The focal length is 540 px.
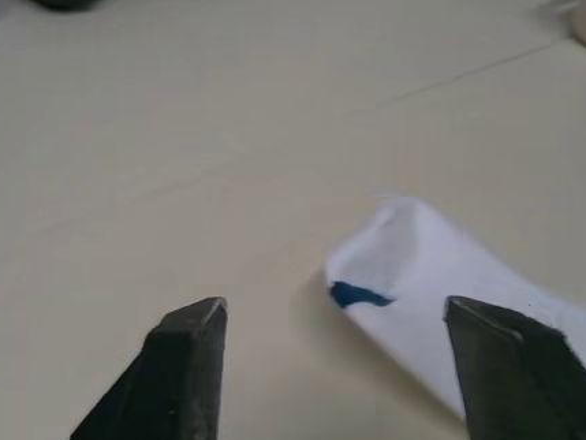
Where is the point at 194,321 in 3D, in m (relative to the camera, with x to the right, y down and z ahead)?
(-0.014, 0.015, 0.078)

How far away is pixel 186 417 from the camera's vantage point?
0.063 meters

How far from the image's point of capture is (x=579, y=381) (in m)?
0.065

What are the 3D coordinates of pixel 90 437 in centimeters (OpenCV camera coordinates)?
(-2.3, 2.5, 6.0)

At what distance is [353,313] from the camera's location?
171 mm

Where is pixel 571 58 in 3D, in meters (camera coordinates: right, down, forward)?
(0.207, -0.120, 0.412)

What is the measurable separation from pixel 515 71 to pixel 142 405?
383mm

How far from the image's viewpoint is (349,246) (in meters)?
0.194

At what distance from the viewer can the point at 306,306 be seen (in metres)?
0.190

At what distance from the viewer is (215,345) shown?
0.280 feet

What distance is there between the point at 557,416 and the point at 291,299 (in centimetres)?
13.6

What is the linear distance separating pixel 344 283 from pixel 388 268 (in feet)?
0.057

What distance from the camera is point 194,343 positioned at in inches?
2.80

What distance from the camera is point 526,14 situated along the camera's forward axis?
472 millimetres

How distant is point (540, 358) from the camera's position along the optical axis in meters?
0.069

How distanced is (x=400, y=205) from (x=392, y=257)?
0.030m
